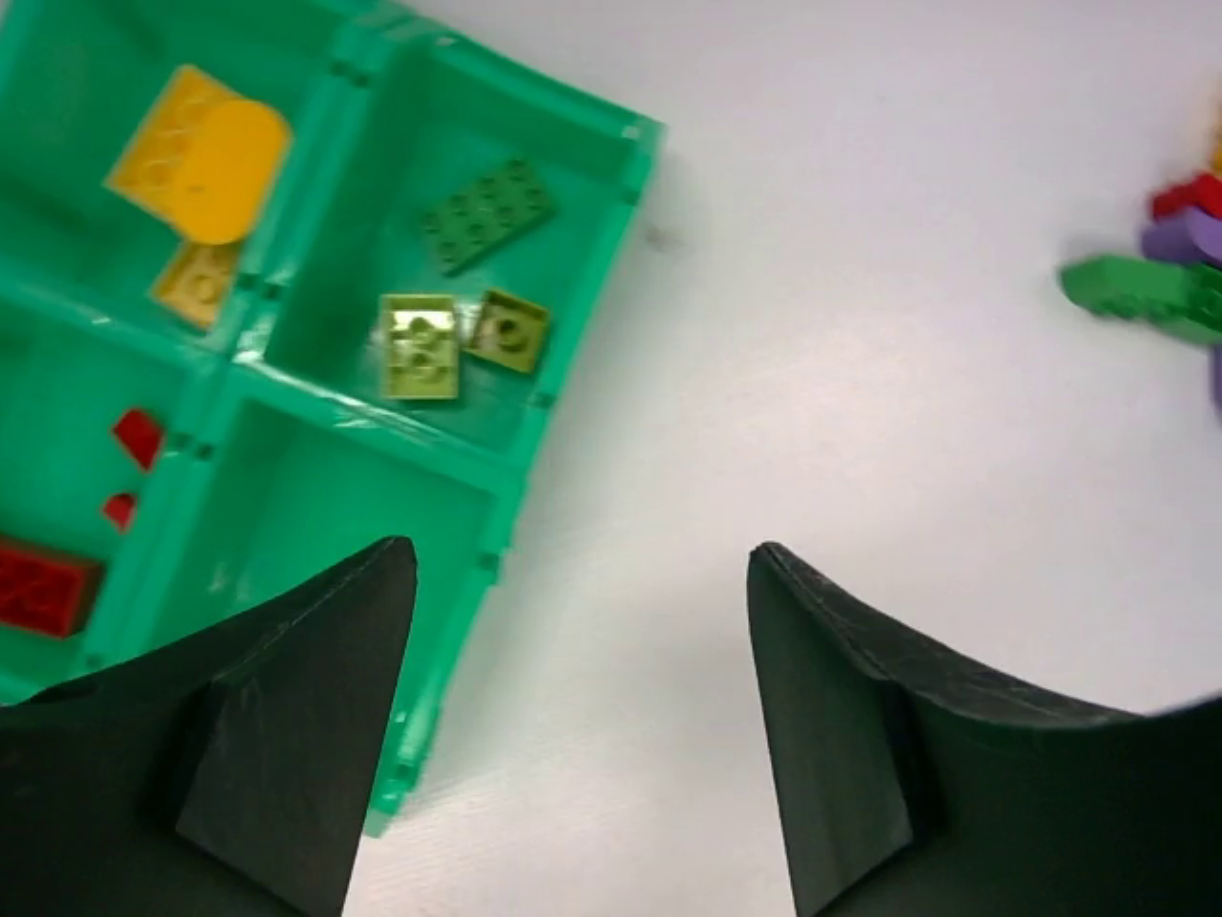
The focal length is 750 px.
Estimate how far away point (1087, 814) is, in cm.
4.8
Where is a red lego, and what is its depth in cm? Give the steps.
Location: (48, 587)
Opposite edges: (33, 629), (52, 551)
Span in pixels = sqrt((52 - 33)^2 + (629 - 551)^2) = 80 px
Physical span: about 3.4 cm
Depth = focal length * physical span / span in pixels = 750 * 3.4 / 80 = 31.9 cm
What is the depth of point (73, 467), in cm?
34.0
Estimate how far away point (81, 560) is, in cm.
33.6
